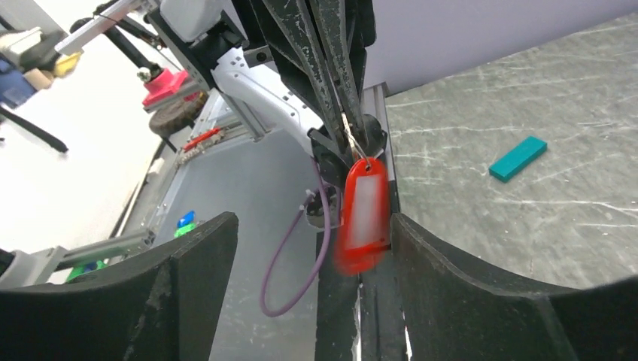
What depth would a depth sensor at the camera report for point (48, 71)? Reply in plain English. That's 223.7 cm.
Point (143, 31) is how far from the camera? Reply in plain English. Looks like 103.8 cm.
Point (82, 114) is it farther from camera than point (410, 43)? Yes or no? Yes.
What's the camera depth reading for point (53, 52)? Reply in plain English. The depth is 228.2 cm.
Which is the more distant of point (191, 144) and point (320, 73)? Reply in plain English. Point (191, 144) is more distant.
